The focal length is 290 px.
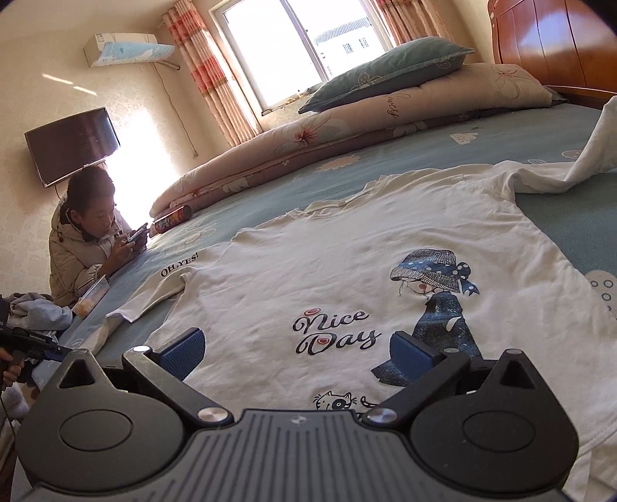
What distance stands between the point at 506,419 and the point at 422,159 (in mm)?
582

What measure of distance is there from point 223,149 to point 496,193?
2.948 metres

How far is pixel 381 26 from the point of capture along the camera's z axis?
174.7cm

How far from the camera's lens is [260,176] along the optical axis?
1.130 meters

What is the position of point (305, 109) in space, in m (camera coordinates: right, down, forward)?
(0.025, -0.626, 1.041)

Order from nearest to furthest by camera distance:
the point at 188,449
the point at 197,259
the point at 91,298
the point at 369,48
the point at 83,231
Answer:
the point at 188,449 → the point at 197,259 → the point at 91,298 → the point at 83,231 → the point at 369,48

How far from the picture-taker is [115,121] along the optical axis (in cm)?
177.3

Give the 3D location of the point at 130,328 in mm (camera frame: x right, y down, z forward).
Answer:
(-283, 106, 415)

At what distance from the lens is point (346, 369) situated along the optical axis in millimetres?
184

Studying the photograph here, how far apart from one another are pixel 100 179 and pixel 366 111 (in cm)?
97.4

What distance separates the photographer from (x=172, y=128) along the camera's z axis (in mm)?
2358

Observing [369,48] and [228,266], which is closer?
[228,266]

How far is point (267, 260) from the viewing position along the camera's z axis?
415 mm

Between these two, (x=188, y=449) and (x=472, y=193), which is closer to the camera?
(x=188, y=449)

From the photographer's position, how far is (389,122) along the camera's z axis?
32.85 inches

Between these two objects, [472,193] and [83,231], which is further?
[83,231]

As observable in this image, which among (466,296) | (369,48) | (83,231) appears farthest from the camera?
(369,48)

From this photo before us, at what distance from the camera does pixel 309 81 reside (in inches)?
91.09

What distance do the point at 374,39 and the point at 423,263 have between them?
105.20 inches

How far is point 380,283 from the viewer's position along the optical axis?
249 millimetres

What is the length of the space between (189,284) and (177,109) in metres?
2.780

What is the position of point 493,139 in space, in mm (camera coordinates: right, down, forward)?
(414, -267, 466)

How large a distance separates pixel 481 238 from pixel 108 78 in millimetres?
2841
